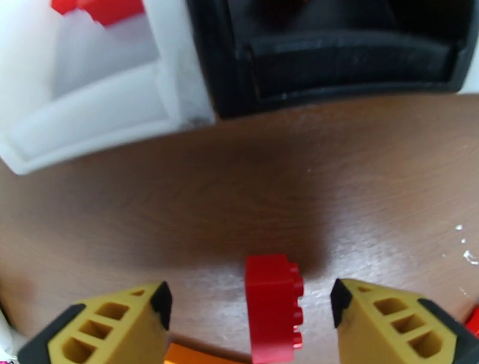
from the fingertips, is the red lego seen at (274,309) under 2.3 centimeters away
yes

